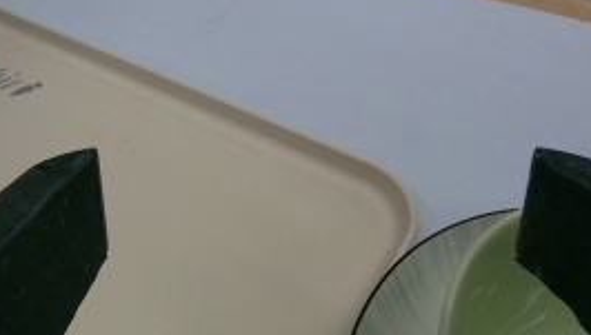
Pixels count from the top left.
[request] Guess how far the plate at (398, 318) is from the lens.
[reply] 17.0 centimetres
[request] Estimate the camera's range to the tray at (134, 207).
[reply] 23.0 centimetres
[request] At what distance from the camera does the point at (183, 65) appear?
[reply] 31.8 centimetres
[request] What depth does the camera see the point at (367, 251) at?
[reply] 21.5 centimetres
[request] Give me the range from the camera to the point at (403, 240).
[reply] 20.9 centimetres
[request] Distance, the tray at (134, 207) to the plate at (398, 318)?
[reply] 13.2 centimetres
